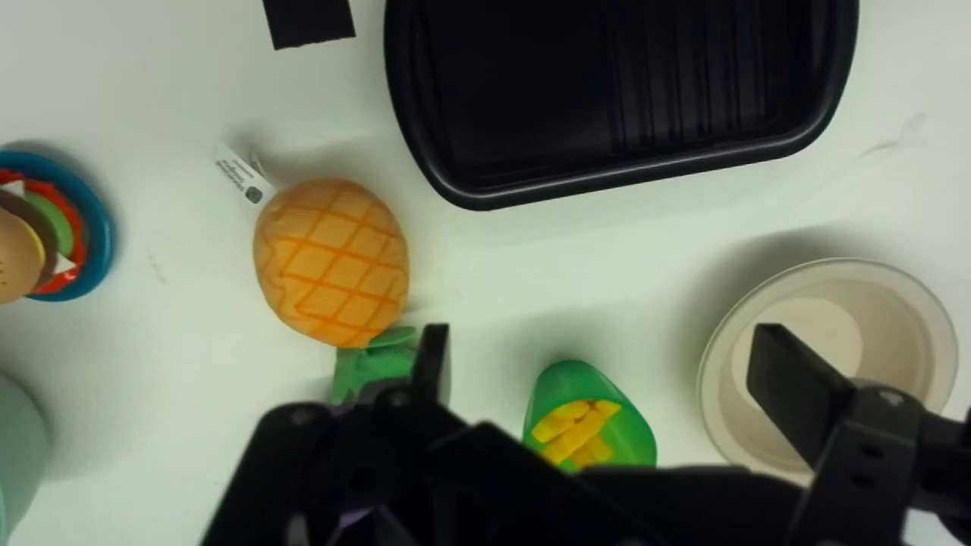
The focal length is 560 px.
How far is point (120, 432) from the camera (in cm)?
40.3
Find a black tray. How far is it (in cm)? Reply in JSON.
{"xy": [581, 95], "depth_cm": 33.5}
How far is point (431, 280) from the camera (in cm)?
36.8
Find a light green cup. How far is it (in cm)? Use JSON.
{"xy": [25, 438], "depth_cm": 36.9}
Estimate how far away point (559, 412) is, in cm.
31.3
